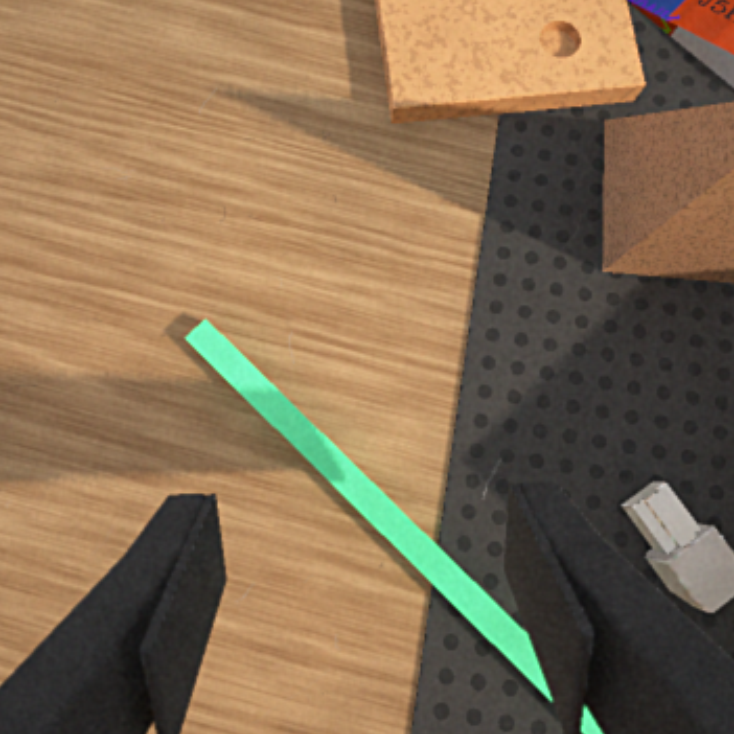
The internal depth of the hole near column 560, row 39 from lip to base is 0.4 cm.
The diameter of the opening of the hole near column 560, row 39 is 1.3 cm.
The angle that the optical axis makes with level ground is 80 deg.
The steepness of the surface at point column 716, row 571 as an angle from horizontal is 2 deg.
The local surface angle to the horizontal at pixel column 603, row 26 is 0 deg.
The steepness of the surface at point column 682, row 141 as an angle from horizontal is 90 deg.
